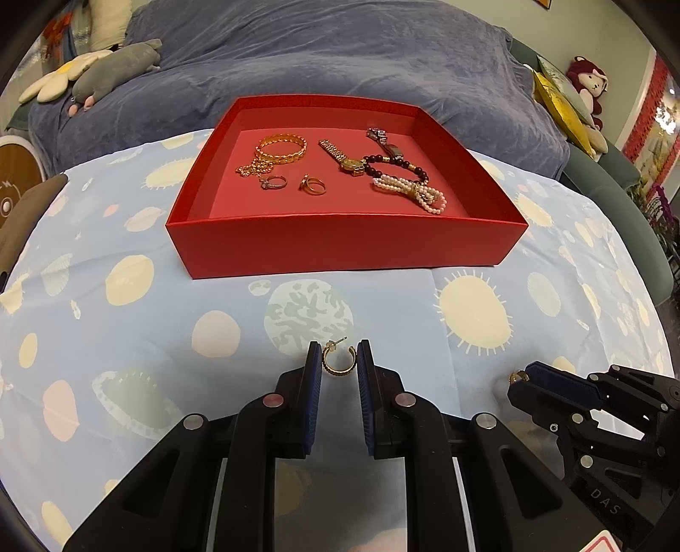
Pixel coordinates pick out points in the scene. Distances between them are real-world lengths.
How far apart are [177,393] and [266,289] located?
83 millimetres

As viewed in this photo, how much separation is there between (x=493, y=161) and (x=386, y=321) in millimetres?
367

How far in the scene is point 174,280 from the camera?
0.153m

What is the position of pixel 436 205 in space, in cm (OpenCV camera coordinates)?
(8.7, -7.4, 22.4)

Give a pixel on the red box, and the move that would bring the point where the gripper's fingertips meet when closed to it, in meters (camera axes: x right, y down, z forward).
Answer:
[340, 249], offset (0.000, -0.056, 0.024)

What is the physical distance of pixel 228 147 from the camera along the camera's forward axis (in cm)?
23.3

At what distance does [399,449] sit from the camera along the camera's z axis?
66 mm

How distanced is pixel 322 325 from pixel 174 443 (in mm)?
107

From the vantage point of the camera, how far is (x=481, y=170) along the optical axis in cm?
20.2

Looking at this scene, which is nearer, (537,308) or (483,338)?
(483,338)

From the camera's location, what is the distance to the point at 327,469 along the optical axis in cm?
10.7

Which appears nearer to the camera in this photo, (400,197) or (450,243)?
(450,243)

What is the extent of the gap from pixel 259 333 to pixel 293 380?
0.191 ft

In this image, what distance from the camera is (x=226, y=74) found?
0.523 meters

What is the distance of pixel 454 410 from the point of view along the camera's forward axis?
132 millimetres

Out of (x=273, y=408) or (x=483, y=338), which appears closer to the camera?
(x=273, y=408)

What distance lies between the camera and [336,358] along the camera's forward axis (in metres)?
0.142

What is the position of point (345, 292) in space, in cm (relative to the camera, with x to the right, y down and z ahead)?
(0.2, 0.4, 16.6)
